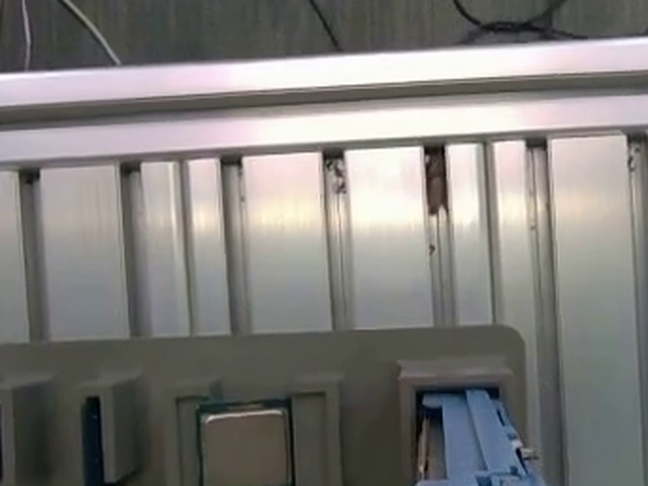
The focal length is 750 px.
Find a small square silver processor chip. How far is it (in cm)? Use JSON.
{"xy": [242, 439], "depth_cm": 27.7}
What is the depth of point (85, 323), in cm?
29.4
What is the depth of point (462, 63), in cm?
29.1
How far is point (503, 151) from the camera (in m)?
0.294
